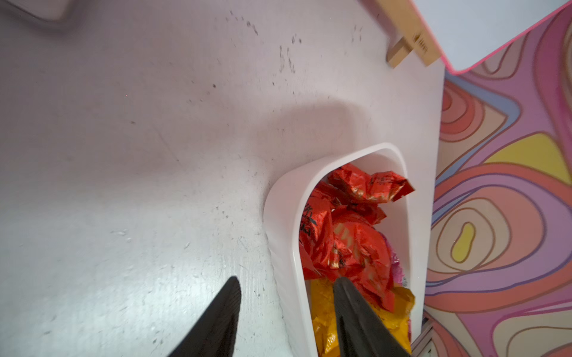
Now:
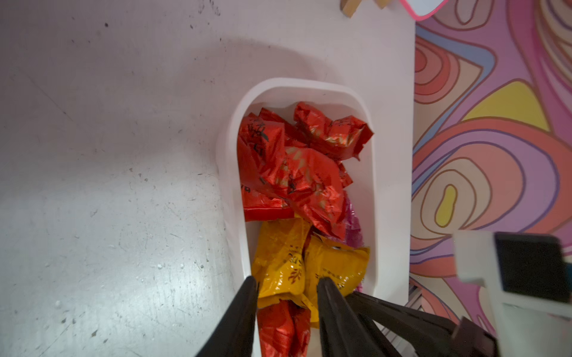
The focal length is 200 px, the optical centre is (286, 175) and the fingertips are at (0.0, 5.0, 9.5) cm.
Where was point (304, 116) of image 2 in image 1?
[345, 176]
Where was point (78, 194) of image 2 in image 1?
[178, 229]
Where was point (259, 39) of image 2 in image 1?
[321, 91]
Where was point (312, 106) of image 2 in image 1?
[354, 165]
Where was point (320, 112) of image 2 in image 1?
[361, 171]
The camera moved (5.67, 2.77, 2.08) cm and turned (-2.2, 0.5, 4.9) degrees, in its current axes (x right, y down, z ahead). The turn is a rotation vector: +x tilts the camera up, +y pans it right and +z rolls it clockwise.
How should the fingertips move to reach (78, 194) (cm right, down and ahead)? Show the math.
Same point in image 1: (178, 229)
Lens distortion: small
Without the rotation = (178, 229) rotated by (2.2, -0.5, -4.9) degrees = (182, 230)
Disparity in x = 182 − 78 = 104 px
Pixels from centre = 182 − 286 = -104 px
Depth = (focal length × move right − pixels from centre × move ahead) ÷ disparity = (200 × 5.67 − (-104) × 2.08) ÷ 104 = (1134 − (-216.32)) ÷ 104 = 1350.32 ÷ 104 = 13.0 cm
Right of the camera ≈ -13.6 cm
Down from the camera ≈ 1.1 cm
From the fingertips = (right, down, depth) − fingertips = (-13.6, 1.1, 13.0) − (0.0, 5.0, 9.5) = (-13.6, -3.9, 3.5) cm
Is that point where the fingertips would close? no
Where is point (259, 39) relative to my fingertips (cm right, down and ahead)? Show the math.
Same point in image 1: (321, 91)
Lens distortion: small
Without the rotation = (321, 91) rotated by (2.2, -0.5, -4.9) degrees = (312, 79)
Disparity in x = 312 − 259 = 53 px
Pixels from centre = 312 − 286 = 26 px
Depth = (focal length × move right − pixels from centre × move ahead) ÷ disparity = (200 × 5.67 − 26 × 2.08) ÷ 53 = (1134 − 54.08) ÷ 53 = 1079.92 ÷ 53 = 20.4 cm
Right of the camera ≈ -2.7 cm
Down from the camera ≈ -13.0 cm
From the fingertips = (right, down, depth) − fingertips = (-2.7, -13.0, 20.4) − (0.0, 5.0, 9.5) = (-2.7, -18.0, 10.9) cm
Is that point where the fingertips would close? no
